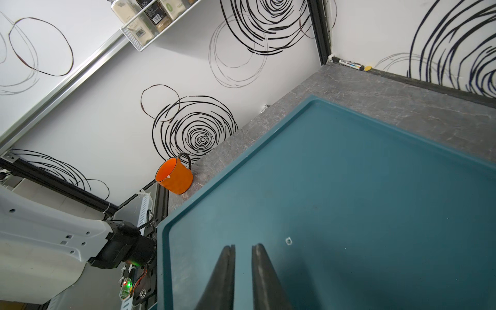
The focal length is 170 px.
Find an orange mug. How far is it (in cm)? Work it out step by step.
Position in the image: (174, 176)
Endpoints: (164, 162), (191, 183)
Size in pixels = √((191 - 164)² + (183 - 162)²) = 34 px
Real size ≈ 11.1 cm
Distance from the camera = focal length × real size / size in pixels = 170 × 11.1 / 34 = 55.5 cm
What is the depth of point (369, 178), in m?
0.116
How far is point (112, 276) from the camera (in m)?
0.506
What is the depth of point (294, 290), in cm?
9.3
